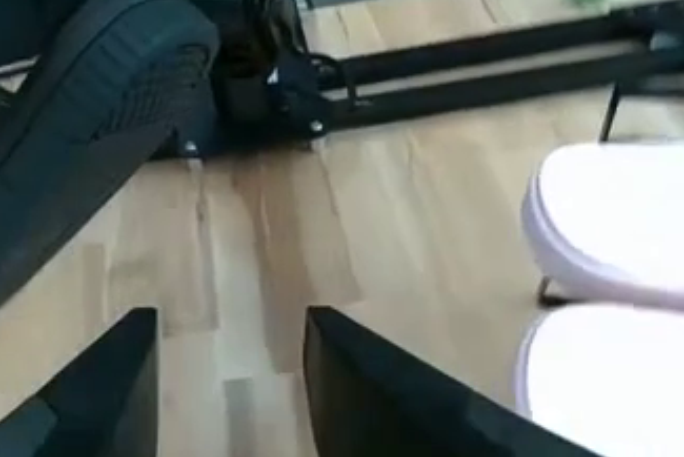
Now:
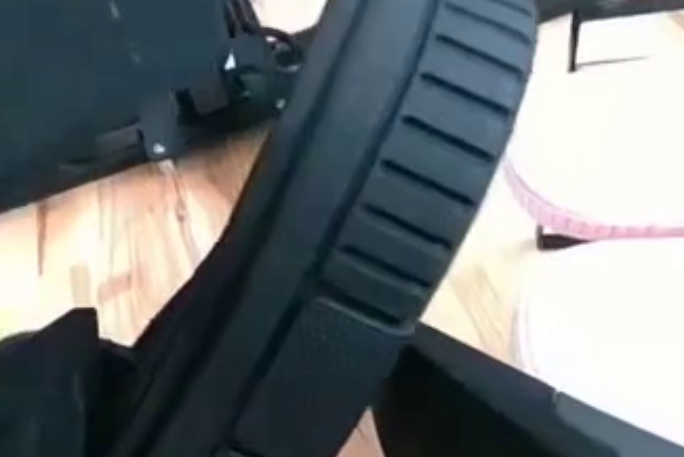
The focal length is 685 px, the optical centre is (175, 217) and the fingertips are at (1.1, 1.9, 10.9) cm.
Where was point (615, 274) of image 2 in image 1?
[611, 334]
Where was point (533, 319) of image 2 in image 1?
[531, 362]
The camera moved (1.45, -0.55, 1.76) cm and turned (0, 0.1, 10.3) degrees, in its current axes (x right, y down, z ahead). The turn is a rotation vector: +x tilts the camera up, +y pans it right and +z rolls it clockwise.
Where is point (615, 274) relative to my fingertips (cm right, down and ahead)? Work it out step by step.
Same point in image 1: (611, 334)
Lens distortion: small
Corrected for the turn = (611, 334) rotated by (0, -0.1, -10.3) degrees = (623, 254)
Shift in y = 254 - 274 = -20 px
Pixels from centre = 254 - 217 = 37 px
Depth = (focal length · move down - pixels from centre · move ahead) / shift = (685 · (-0.55) - 37 · 1.76) / (-20) = (-376.75 - 65.12) / (-20) = -441.87 / (-20) = 22.1 cm
Right of the camera ≈ 14.4 cm
Down from the camera ≈ 1.9 cm
Offset = (right, down, depth) - fingertips = (14.4, 1.9, 22.1) - (1.1, 1.9, 10.9) = (13.3, 0.0, 11.2) cm
Would the fingertips close on that exact spot? no
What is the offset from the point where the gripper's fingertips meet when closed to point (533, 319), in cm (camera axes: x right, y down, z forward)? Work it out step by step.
Same point in image 1: (531, 362)
Lens distortion: small
Corrected for the turn = (531, 362) rotated by (0, -0.1, -10.3) degrees = (550, 296)
Shift in y = 296 - 319 = -23 px
Pixels from centre = 296 - 217 = 79 px
Depth = (focal length · move down - pixels from centre · move ahead) / shift = (685 · (-0.55) - 79 · 1.76) / (-23) = (-376.75 - 139.04) / (-23) = -515.79 / (-23) = 22.4 cm
Right of the camera = (x - centre x) · depth / focal length = (533 - 175) · 22.4 / 685 = 11.7 cm
Down from the camera = (y - centre y) · depth / focal length = (319 - 217) · 22.4 / 685 = 3.3 cm
Offset = (right, down, depth) - fingertips = (11.7, 3.3, 22.4) - (1.1, 1.9, 10.9) = (10.6, 1.4, 11.5) cm
Would the fingertips close on that exact spot? no
